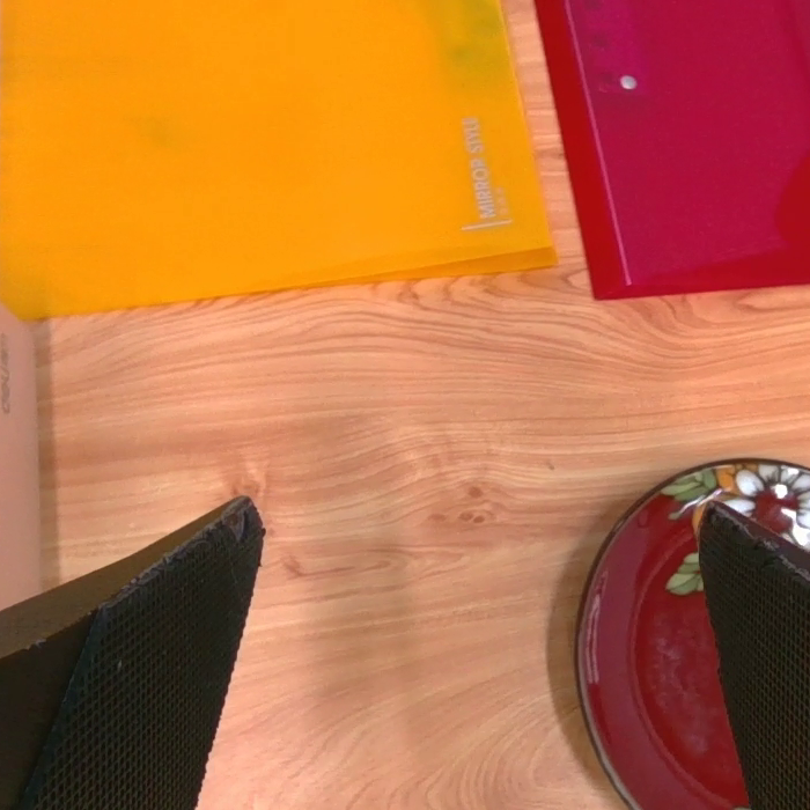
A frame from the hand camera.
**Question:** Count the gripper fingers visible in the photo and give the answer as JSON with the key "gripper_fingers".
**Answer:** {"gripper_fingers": 2}

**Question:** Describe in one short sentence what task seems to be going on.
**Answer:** A gripper with open jaws is positioned above a wooden table, seemingly to handle one of the items on it.

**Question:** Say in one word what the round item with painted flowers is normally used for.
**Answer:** Serving

**Question:** fingertips to the red plate seen at (652,641), forward component along the approach axis only?
**Answer:** Approximately 43 mm.

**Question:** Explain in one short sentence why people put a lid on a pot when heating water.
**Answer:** A lid traps heat and steam, so the water boils faster.

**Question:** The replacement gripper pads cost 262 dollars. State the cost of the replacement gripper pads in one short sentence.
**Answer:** The replacement gripper pads cost 262 dollars.

**Question:** Is the red plate seen at (652,641) to your left, gripper-wise?
**Answer:** No

